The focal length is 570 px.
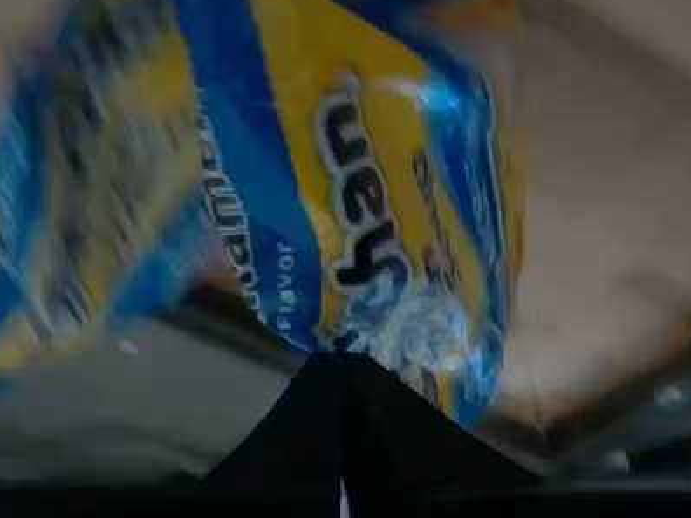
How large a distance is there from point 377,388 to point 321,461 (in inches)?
0.93

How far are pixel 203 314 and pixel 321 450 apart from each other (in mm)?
194

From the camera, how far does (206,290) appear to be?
240mm

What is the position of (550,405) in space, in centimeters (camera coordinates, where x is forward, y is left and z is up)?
(27.7, -9.8, -7.1)

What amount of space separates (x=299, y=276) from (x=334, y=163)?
0.073 ft

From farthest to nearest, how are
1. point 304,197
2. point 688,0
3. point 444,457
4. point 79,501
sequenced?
point 688,0, point 304,197, point 444,457, point 79,501

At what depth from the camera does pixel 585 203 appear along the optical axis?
0.204 meters

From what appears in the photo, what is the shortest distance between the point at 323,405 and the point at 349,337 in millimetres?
34

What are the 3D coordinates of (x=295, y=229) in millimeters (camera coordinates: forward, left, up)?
(104, 9, 5)

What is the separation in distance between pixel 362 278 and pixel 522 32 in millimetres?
102

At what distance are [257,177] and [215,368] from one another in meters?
0.188

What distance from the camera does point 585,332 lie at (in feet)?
0.801

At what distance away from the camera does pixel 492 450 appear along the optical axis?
6.6 cm

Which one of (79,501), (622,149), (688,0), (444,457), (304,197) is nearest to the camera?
(79,501)

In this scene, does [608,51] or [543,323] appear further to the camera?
[543,323]

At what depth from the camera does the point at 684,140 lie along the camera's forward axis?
18.7cm

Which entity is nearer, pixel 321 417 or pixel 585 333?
pixel 321 417

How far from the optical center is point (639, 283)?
0.226m

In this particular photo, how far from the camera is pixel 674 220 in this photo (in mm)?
206

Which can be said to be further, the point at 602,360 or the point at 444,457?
the point at 602,360

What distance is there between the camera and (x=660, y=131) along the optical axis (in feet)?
0.610

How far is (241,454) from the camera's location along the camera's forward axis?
64 millimetres

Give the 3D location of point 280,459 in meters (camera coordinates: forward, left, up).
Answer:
(0.062, 0.007, -0.022)
